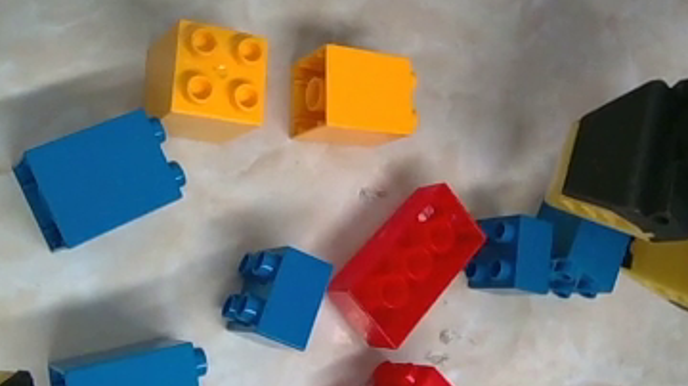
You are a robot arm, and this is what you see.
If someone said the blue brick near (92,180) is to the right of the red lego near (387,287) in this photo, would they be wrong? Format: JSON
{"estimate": "yes"}
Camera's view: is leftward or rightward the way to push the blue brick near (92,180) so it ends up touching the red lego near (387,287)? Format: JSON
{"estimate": "rightward"}
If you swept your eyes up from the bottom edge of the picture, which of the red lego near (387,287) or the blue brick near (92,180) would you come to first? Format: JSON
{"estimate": "the red lego"}
